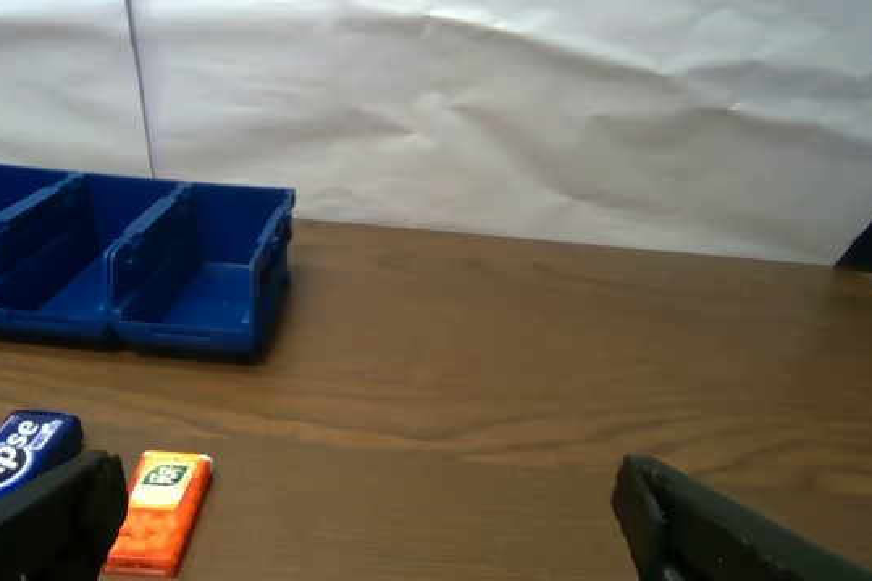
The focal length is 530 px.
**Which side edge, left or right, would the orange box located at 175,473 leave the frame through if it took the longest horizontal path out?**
right

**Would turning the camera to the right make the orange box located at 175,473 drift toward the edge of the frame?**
yes

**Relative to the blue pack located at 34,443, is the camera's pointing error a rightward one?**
yes

